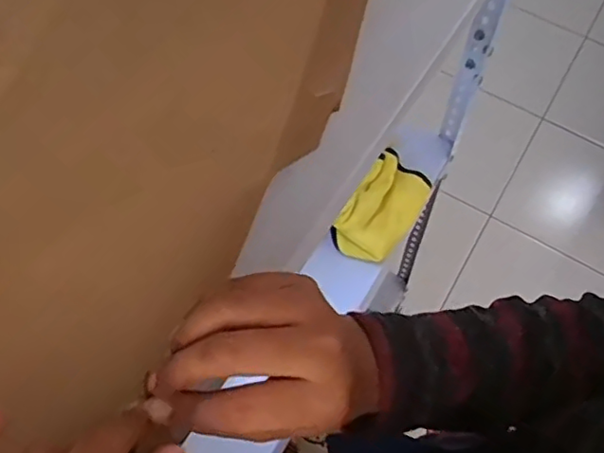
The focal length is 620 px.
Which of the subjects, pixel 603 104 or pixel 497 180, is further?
pixel 497 180

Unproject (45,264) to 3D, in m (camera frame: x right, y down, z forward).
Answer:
(-0.164, 0.025, 0.401)

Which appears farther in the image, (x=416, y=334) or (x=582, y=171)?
(x=582, y=171)

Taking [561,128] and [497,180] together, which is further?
[497,180]

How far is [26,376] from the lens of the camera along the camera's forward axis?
388 mm

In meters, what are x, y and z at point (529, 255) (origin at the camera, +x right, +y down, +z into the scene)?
(0.599, 0.076, 1.602)

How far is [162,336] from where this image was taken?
16.59 inches

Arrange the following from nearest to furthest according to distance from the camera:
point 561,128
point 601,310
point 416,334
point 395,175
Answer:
point 416,334, point 601,310, point 395,175, point 561,128

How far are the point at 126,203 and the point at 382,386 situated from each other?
0.688 feet

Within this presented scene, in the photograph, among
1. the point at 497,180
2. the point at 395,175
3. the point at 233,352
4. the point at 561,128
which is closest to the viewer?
the point at 233,352

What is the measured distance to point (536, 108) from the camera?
1.903m

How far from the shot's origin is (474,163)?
2.039 meters

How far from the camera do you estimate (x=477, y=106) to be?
186.6 cm

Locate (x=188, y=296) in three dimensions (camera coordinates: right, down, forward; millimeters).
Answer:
(-78, 48, 427)

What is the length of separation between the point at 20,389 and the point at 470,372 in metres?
0.271

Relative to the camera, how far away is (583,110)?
1853 mm

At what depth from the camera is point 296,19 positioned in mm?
542

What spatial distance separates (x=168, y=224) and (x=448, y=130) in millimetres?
587

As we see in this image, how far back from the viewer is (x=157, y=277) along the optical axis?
421mm

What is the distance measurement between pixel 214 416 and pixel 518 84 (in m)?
1.879

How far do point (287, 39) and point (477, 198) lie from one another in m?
1.752

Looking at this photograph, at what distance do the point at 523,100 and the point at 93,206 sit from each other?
1767 millimetres

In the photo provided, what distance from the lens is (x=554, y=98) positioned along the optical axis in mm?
1891
